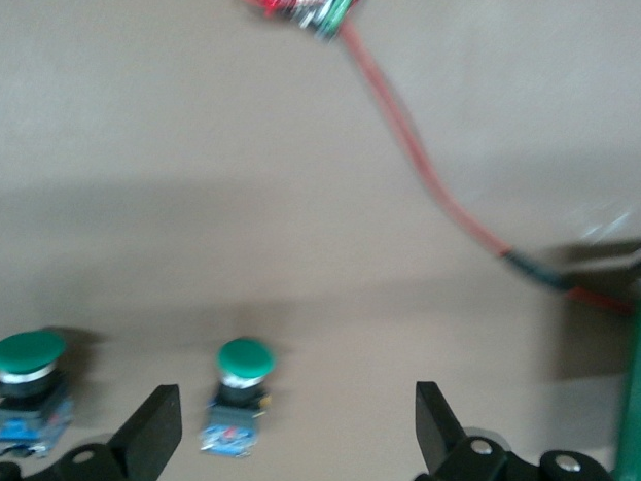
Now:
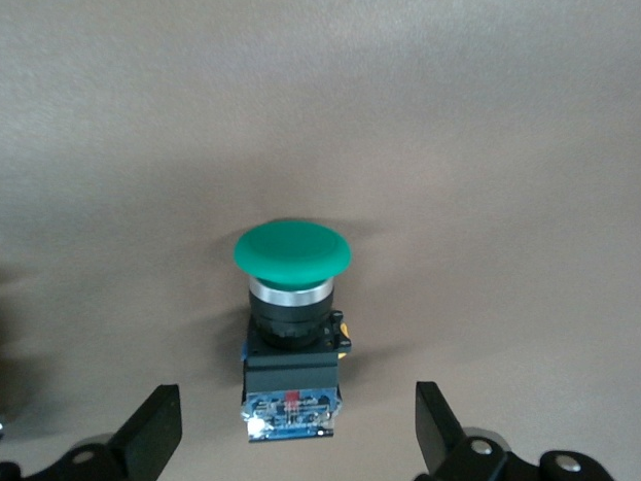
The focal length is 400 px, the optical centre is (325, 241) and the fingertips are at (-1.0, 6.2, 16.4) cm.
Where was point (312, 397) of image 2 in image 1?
[242, 432]
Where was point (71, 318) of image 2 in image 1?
[128, 365]
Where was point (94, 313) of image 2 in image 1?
[140, 364]
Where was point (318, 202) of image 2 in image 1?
[266, 331]
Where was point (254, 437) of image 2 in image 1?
[205, 448]
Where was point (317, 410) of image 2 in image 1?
[243, 440]
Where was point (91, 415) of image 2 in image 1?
[120, 419]
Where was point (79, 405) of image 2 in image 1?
[117, 412]
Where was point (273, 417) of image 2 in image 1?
[219, 439]
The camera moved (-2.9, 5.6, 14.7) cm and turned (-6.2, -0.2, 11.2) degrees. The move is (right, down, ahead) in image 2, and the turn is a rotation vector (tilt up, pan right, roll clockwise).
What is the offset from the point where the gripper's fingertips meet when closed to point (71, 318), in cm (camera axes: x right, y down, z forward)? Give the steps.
Match in image 1: (128, 365)
Lens distortion: small
Without the rotation = (128, 365) rotated by (6.2, 0.2, -11.2) degrees = (159, 353)
Disparity in x = 159 - 71 = 88 px
Pixels from centre = 159 - 325 = -166 px
Depth = (focal length * move right - pixels from centre * move ahead) / disparity = (400 * (-2.9) - (-166) * 14.7) / 88 = (-1160 - (-2440.2)) / 88 = 1280.2 / 88 = 14.5 cm
Right of the camera = (x - centre x) * depth / focal length = (71 - 325) * 14.5 / 400 = -9.2 cm
Down from the camera = (y - centre y) * depth / focal length = (318 - 241) * 14.5 / 400 = 2.8 cm
From the fingertips = (right, down, depth) - fingertips = (-9.2, 2.8, 14.5) - (-1.0, 6.2, 16.4) = (-8.2, -3.4, -1.9) cm
Is that point where the fingertips would close? no
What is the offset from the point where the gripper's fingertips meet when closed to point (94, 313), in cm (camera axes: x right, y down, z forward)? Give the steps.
Match in image 1: (140, 364)
Lens distortion: small
Without the rotation = (140, 364) rotated by (6.2, 0.2, -11.2) degrees = (170, 350)
Disparity in x = 170 - 94 = 76 px
Pixels from centre = 170 - 325 = -155 px
Depth = (focal length * move right - pixels from centre * move ahead) / disparity = (400 * (-2.9) - (-155) * 14.7) / 76 = (-1160 - (-2278.5)) / 76 = 1118.5 / 76 = 14.7 cm
Right of the camera = (x - centre x) * depth / focal length = (94 - 325) * 14.7 / 400 = -8.5 cm
Down from the camera = (y - centre y) * depth / focal length = (313 - 241) * 14.7 / 400 = 2.6 cm
From the fingertips = (right, down, depth) - fingertips = (-8.5, 2.6, 14.7) - (-1.0, 6.2, 16.4) = (-7.5, -3.6, -1.7) cm
Is that point where the fingertips would close? no
